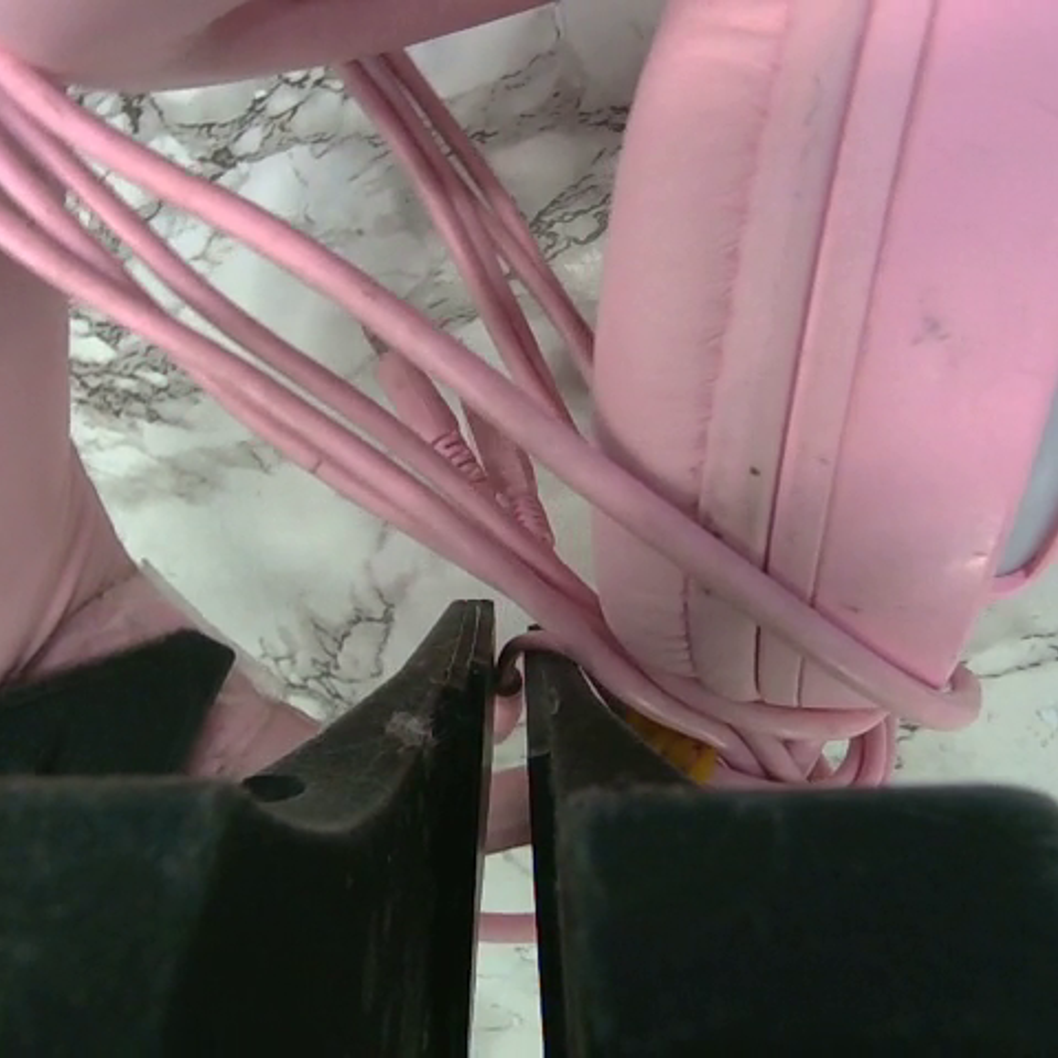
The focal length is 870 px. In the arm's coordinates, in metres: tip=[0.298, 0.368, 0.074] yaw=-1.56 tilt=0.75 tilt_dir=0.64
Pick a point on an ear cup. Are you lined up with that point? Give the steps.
Ear cup: at (862, 232)
Where the gripper would land if it went straight down: (639, 557)
Gap right in the image ~ 0.059 m
Gap up in the image ~ 0.064 m
Image right, in the arm's axes = (cos(yaw), sin(yaw)) = (cos(-1.56), sin(-1.56)) = (0.011, -1.000)
Image up, in the arm's axes = (-sin(yaw), cos(yaw)) = (1.000, 0.011)
Move = gap right * image right + gap up * image up = 0.059 * (0.011, -1.000) + 0.064 * (1.000, 0.011) = (0.065, -0.058) m
Target = tip + move = (0.298, 0.368) + (0.065, -0.058) = (0.363, 0.310) m
Length of the move = sqrt(0.065**2 + (-0.058)**2) = 0.087 m
Lined up (within 0.02 m)? 0.087 >= 0.02, so no
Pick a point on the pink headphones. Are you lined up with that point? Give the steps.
Pink headphones: at (913, 221)
Where the gripper would land if it went straight down: (639, 557)
Gap right in the image ~ 0.063 m
Gap up in the image ~ 0.065 m
Image right, in the arm's axes = (cos(yaw), sin(yaw)) = (cos(-1.56), sin(-1.56)) = (0.011, -1.000)
Image up, in the arm's axes = (-sin(yaw), cos(yaw)) = (1.000, 0.011)
Move = gap right * image right + gap up * image up = 0.063 * (0.011, -1.000) + 0.065 * (1.000, 0.011) = (0.066, -0.062) m
Target = tip + move = (0.298, 0.368) + (0.066, -0.062) = (0.364, 0.306) m
Length of the move = sqrt(0.066**2 + (-0.062)**2) = 0.091 m
Lined up (within 0.02 m)? 0.091 >= 0.02, so no
